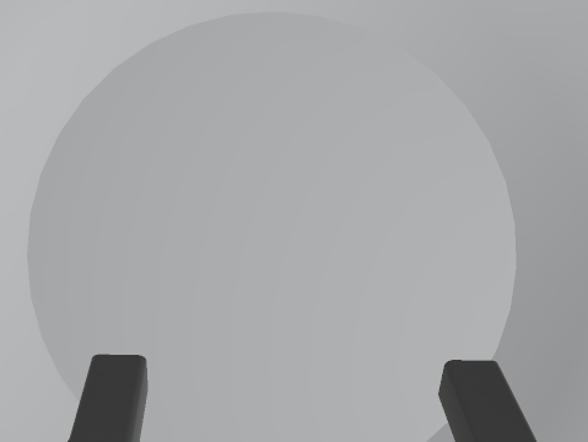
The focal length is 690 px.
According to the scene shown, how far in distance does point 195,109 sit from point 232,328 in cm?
6.6

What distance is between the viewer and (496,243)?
20.9 centimetres

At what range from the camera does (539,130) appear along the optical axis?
202 millimetres

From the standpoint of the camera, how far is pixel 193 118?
200 mm

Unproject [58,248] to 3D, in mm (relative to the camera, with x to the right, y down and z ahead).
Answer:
(-70, 8, 201)

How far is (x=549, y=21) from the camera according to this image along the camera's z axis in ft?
0.631

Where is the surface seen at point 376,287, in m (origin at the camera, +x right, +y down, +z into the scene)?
(0.024, 0.020, 0.208)

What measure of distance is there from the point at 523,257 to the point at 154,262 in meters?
0.109

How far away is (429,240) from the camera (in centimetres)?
20.7

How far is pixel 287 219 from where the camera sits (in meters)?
0.204

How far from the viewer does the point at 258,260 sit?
205 millimetres

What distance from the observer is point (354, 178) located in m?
0.204
